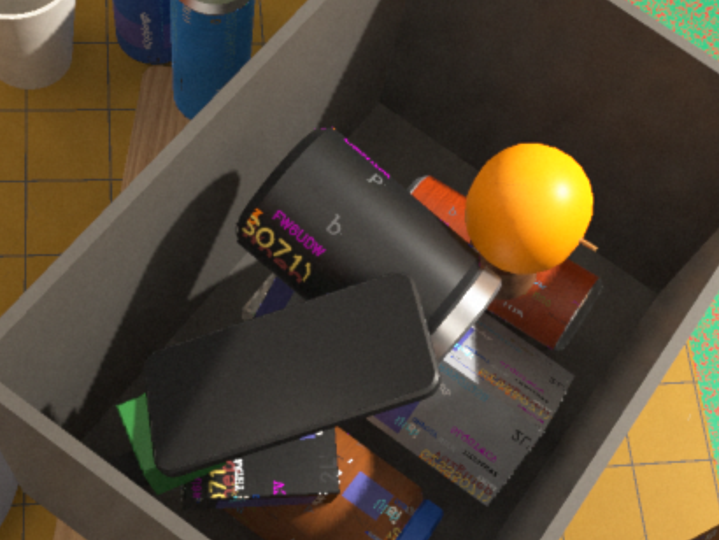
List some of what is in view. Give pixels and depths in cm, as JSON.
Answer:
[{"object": "can", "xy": [209, 21], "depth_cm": 71.7}, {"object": "jar", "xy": [362, 235], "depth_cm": 58.5}]

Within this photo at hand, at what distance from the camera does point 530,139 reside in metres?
0.773

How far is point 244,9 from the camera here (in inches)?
28.39

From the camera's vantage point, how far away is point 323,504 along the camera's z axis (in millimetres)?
639

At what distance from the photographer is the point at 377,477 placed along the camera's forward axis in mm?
653

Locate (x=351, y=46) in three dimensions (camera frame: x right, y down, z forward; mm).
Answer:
(-5, -135, 705)

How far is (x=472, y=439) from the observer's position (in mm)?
661

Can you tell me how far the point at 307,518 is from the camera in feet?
2.097

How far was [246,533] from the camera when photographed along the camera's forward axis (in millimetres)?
703

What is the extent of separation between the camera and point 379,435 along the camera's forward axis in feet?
2.433
